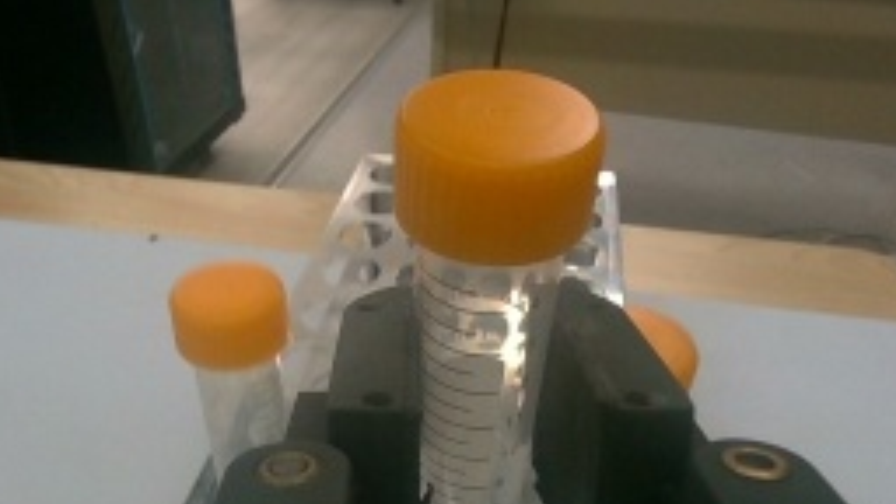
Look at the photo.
### Checking: how far is the orange cap @ column 498, row 134 from my camera right now?
6.2 cm

### How wide is the orange cap @ column 498, row 134 where the fingers would close on it?
1.7 cm

